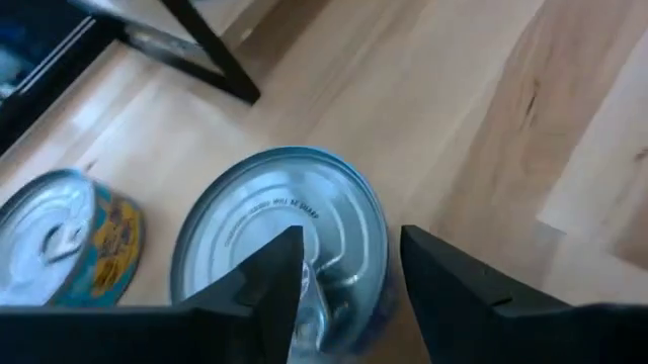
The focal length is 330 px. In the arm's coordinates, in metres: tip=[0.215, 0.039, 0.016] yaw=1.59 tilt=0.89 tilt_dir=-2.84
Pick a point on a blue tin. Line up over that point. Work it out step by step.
Blue tin: at (254, 218)
Going straight down, the gripper lands at: (358, 244)
Gap right in the image ≈ -0.042 m
Gap up in the image ≈ 0.015 m
Image right, in the arm's axes = (cos(yaw), sin(yaw)) = (cos(1.59), sin(1.59)) = (-0.019, 1.000)
Image up, in the arm's axes = (-sin(yaw), cos(yaw)) = (-1.000, -0.019)
Move = gap right × image right + gap up × image up = -0.042 × (-0.019, 1.000) + 0.015 × (-1.000, -0.019) = (-0.014, -0.042) m
Target = tip + move = (0.215, 0.039) + (-0.014, -0.042) = (0.201, -0.003) m
Length of the move = √((-0.014)² + (-0.042)²) = 0.044 m
Lined up already (within 0.02 m)? 0.044 ≥ 0.02, so no
